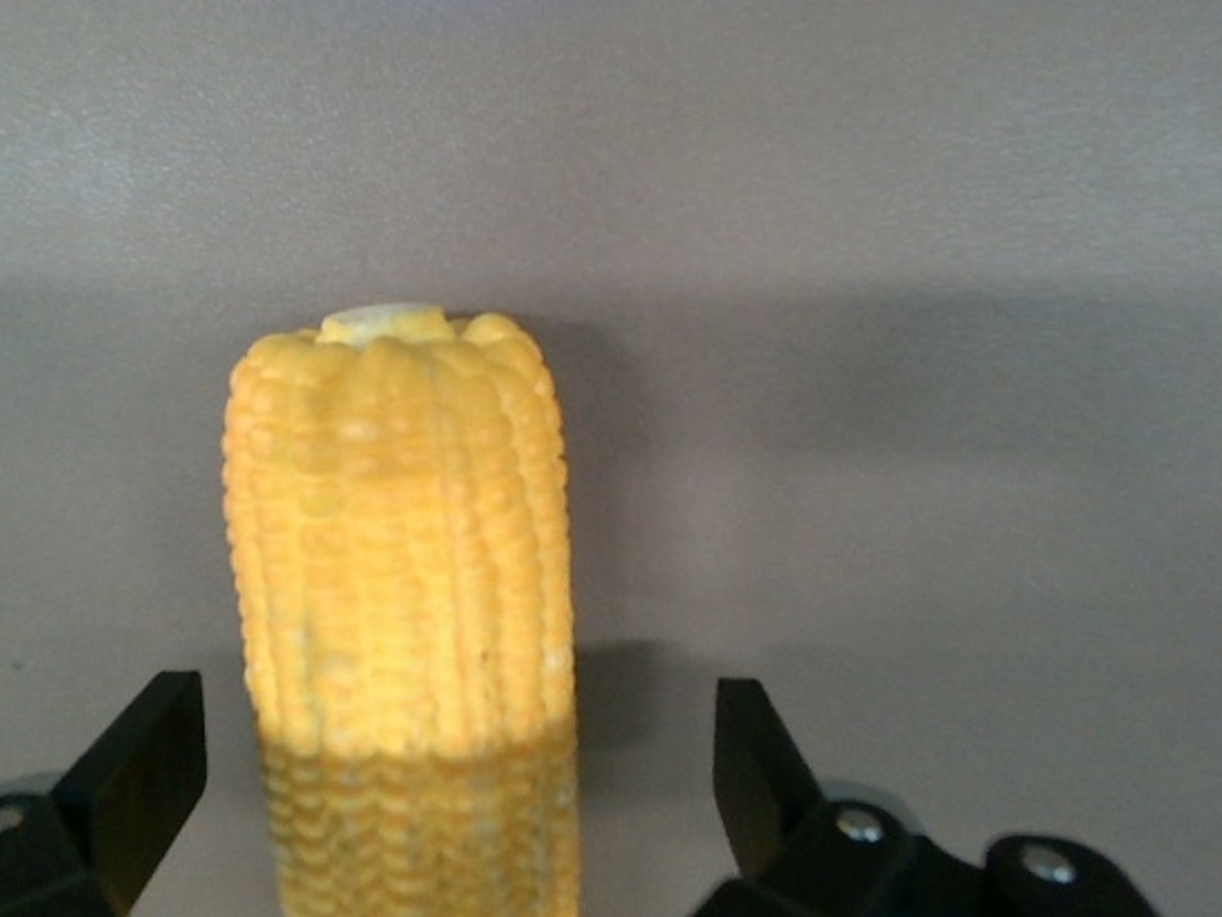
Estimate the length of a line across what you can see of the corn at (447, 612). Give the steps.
Real size ≈ 4.7 cm
Opposite edges: (242, 622), (569, 607)
Size in pixels = √((569 - 242)² + (622 - 607)²) = 327 px
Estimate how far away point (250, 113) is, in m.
0.151
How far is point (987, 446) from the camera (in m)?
0.152
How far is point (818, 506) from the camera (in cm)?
15.5
